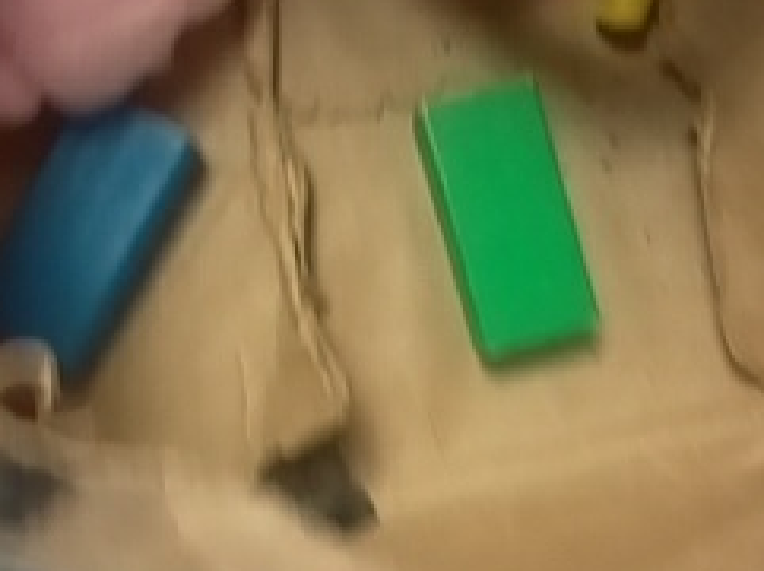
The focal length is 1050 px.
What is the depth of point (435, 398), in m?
0.28
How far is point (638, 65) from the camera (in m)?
0.29
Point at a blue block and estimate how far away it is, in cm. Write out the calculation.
Pixel: (96, 214)
Edges: (32, 336), (150, 115)
Size in the image = sqrt((150 - 32)^2 + (336 - 115)^2) = 251 px
Physical size ≈ 6.4 cm
Depth = focal length * physical size / size in the image = 1050 * 6.4 / 251 = 26.8 cm
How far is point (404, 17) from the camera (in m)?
0.29
